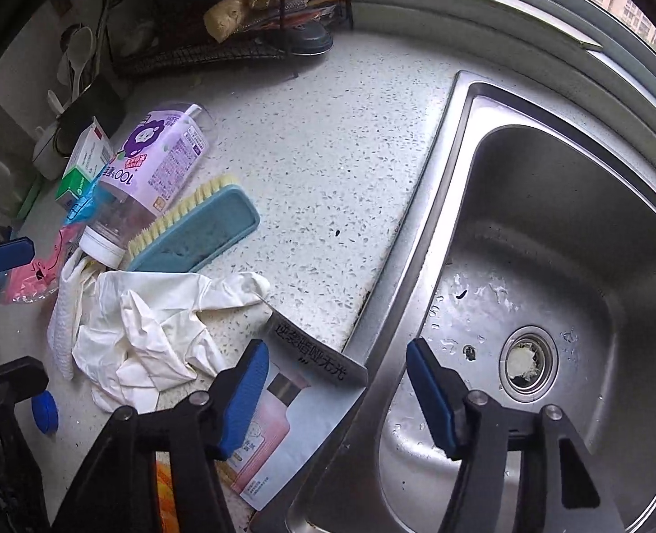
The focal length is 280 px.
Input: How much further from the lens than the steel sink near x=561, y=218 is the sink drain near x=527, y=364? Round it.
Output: Approximately 2 in
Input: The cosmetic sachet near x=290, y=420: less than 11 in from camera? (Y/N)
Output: Y
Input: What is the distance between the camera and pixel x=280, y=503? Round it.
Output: Approximately 4 in
